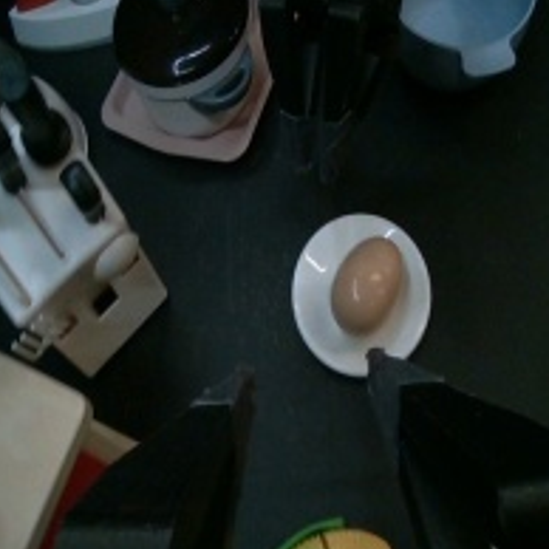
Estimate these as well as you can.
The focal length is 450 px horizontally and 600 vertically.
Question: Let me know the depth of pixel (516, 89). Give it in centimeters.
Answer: 36.7 cm

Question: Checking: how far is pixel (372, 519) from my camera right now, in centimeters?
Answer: 26.6 cm

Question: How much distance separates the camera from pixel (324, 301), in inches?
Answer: 12.4 in

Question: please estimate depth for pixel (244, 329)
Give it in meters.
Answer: 0.324 m

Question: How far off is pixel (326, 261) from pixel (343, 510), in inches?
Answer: 5.2 in

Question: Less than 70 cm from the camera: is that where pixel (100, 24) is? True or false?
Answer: true

